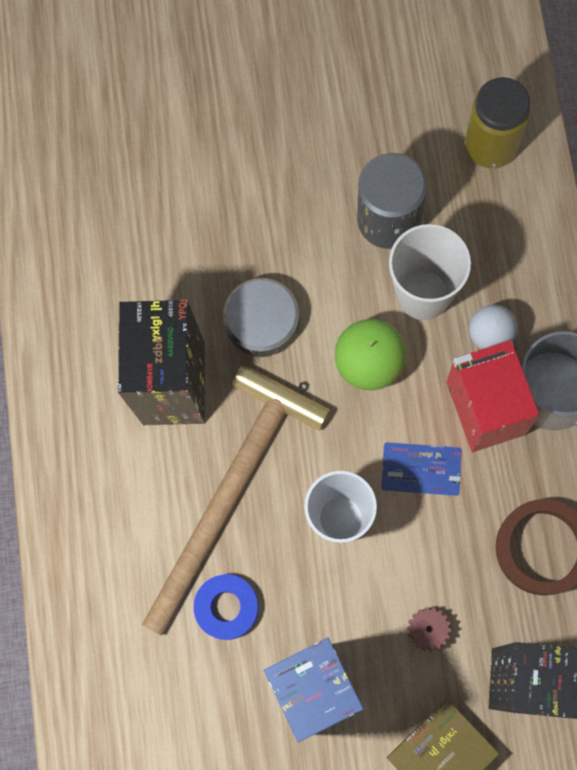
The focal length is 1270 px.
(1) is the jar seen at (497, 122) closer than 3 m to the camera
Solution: yep
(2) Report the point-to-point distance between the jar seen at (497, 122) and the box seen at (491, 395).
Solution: about 0.30 m
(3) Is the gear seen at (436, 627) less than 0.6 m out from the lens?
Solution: nope
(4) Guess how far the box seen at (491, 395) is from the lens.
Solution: about 1.30 m
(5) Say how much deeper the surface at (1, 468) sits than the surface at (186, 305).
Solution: about 0.80 m
